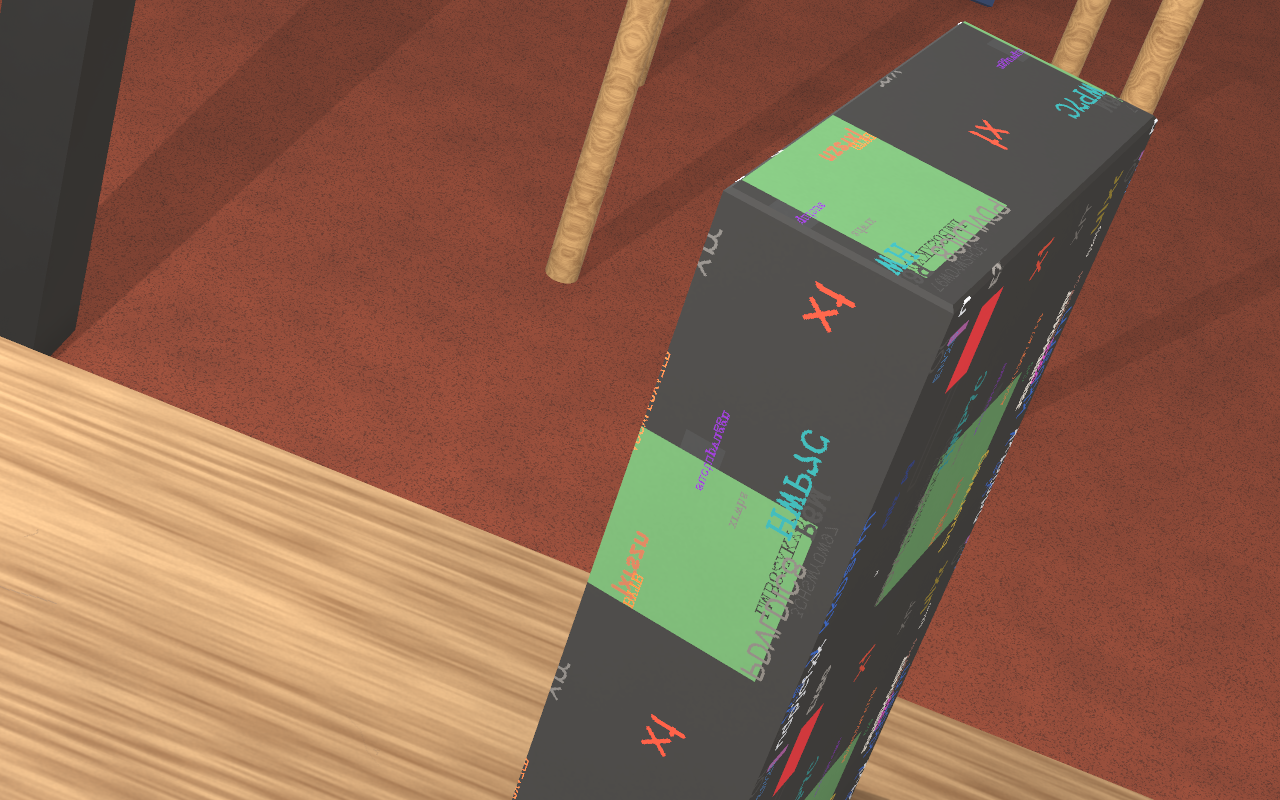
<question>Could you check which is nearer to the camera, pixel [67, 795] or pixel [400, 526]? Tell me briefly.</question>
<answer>In the depth comparison of pixel [67, 795] and pixel [400, 526], the closer one is pixel [67, 795].</answer>
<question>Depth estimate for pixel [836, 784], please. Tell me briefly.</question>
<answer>The distance from the camera to pixel [836, 784] is 488 mm.</answer>
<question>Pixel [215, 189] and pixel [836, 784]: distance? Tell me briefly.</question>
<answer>Taking depth into account, pixel [215, 189] and pixel [836, 784] are 1592 mm apart.</answer>
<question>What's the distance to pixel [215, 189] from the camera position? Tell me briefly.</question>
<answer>Pixel [215, 189] sits 2014 mm from the camera.</answer>
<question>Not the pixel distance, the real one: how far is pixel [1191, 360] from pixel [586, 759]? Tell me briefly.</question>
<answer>Pixel [586, 759] lies at a distance from pixel [1191, 360] of about 1885 mm.</answer>
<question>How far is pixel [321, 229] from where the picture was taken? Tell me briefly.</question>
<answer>The estimated depth of pixel [321, 229] from the camera is 2009 mm.</answer>
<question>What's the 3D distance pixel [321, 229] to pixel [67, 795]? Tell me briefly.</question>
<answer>The direct distance between pixel [321, 229] and pixel [67, 795] works out to 1562 mm.</answer>
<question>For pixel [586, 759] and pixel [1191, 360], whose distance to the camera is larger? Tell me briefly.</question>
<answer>Between pixel [586, 759] and pixel [1191, 360], the more distant from the lens is pixel [1191, 360].</answer>
